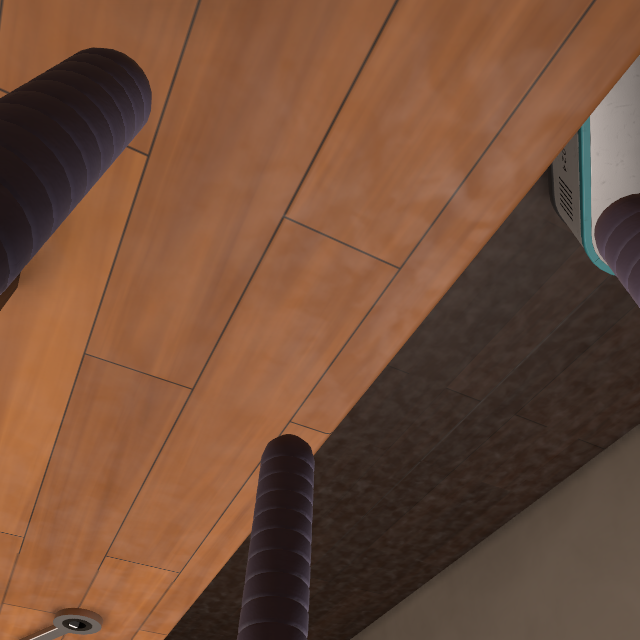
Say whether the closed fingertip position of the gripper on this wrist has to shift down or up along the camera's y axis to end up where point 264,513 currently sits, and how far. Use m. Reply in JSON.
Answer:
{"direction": "down", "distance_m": 0.065}

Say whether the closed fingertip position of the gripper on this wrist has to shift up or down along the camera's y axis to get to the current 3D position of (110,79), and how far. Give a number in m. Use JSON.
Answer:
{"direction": "up", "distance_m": 0.029}

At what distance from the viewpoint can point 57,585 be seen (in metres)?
0.758

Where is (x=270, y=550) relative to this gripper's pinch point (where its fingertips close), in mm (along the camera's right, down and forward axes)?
(-19, 71, 1)

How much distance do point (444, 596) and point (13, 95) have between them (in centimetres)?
254.5

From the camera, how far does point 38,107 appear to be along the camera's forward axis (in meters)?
0.075

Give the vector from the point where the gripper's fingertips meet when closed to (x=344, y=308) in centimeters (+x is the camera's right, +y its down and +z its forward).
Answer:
(1.4, 0.2, 31.1)

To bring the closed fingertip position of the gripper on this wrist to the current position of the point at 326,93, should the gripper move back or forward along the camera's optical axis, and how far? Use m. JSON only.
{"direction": "forward", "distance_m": 0.204}

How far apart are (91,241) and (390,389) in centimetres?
130.7

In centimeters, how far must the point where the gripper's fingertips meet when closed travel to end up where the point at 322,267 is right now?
28.7

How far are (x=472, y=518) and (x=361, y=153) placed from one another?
78.45 inches

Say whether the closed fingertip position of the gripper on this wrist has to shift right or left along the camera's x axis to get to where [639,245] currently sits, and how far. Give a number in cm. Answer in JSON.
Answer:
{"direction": "right", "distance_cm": 5.6}

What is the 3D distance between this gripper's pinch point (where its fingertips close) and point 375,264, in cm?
28.8

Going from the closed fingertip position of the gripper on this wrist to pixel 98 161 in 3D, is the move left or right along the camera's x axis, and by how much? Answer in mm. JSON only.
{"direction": "left", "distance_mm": 40}

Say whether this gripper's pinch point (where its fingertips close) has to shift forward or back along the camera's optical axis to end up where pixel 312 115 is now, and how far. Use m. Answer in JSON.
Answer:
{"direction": "forward", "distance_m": 0.212}

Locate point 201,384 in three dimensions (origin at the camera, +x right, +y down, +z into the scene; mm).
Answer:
(-110, 60, 508)

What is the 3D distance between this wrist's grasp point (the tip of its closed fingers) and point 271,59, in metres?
0.243

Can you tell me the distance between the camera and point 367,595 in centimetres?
247.8

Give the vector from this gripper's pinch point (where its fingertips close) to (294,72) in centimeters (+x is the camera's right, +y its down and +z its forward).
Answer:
(-2.2, -14.1, 19.6)

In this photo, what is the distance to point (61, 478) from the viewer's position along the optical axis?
23.64 inches
